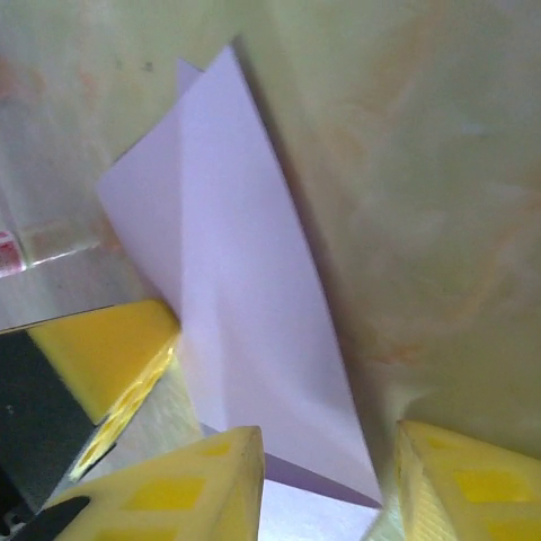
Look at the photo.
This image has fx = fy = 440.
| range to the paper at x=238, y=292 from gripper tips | 1.9 in |
